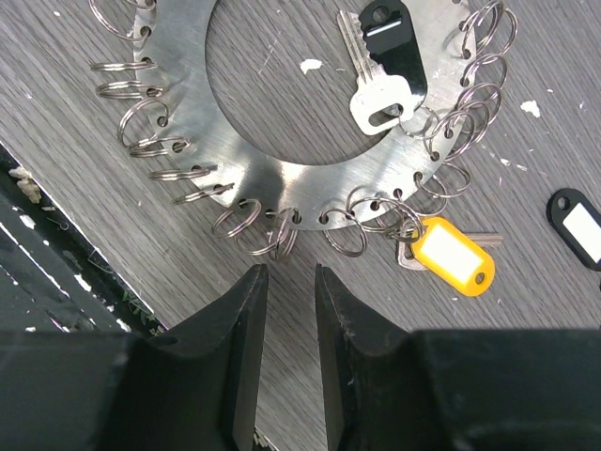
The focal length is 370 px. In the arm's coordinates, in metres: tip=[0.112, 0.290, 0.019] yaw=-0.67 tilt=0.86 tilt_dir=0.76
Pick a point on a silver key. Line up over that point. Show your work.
Silver key: pixel (380, 91)
Going straight down, the gripper lands at: (287, 271)
Gap right in the image ≈ 0.038 m
Gap up in the image ≈ 0.076 m
Image right, in the arm's axes = (cos(yaw), sin(yaw)) = (cos(-0.67), sin(-0.67)) = (0.784, -0.621)
Image up, in the arm's axes = (-sin(yaw), cos(yaw)) = (0.621, 0.784)
Move = gap right × image right + gap up × image up = 0.038 × (0.784, -0.621) + 0.076 × (0.621, 0.784) = (0.077, 0.036) m
Goal = tip + move = (0.112, 0.290) + (0.077, 0.036) = (0.189, 0.326) m
Length of the move = √(0.077² + 0.036²) = 0.085 m
Lined up before moving (within 0.02 m)? 0.085 ≥ 0.02, so no
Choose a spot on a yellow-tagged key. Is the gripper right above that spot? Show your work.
Yellow-tagged key: pixel (445, 251)
Going straight down, the gripper lands at: (287, 271)
Gap right in the image ≈ 0.069 m
Gap up in the image ≈ 0.008 m
Image right, in the arm's axes = (cos(yaw), sin(yaw)) = (cos(-0.67), sin(-0.67)) = (0.784, -0.621)
Image up, in the arm's axes = (-sin(yaw), cos(yaw)) = (0.621, 0.784)
Move = gap right × image right + gap up × image up = 0.069 × (0.784, -0.621) + 0.008 × (0.621, 0.784) = (0.059, -0.037) m
Goal = tip + move = (0.112, 0.290) + (0.059, -0.037) = (0.171, 0.253) m
Length of the move = √(0.059² + (-0.037)²) = 0.070 m
Lined up (within 0.02 m)? 0.070 ≥ 0.02, so no
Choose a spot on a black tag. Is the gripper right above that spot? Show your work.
Black tag: pixel (387, 25)
Going straight down, the gripper lands at: (287, 271)
Gap right in the image ≈ 0.040 m
Gap up in the image ≈ 0.103 m
Image right, in the arm's axes = (cos(yaw), sin(yaw)) = (cos(-0.67), sin(-0.67)) = (0.784, -0.621)
Image up, in the arm's axes = (-sin(yaw), cos(yaw)) = (0.621, 0.784)
Move = gap right × image right + gap up × image up = 0.040 × (0.784, -0.621) + 0.103 × (0.621, 0.784) = (0.095, 0.056) m
Goal = tip + move = (0.112, 0.290) + (0.095, 0.056) = (0.207, 0.346) m
Length of the move = √(0.095² + 0.056²) = 0.110 m
Lined up (within 0.02 m)? 0.110 ≥ 0.02, so no
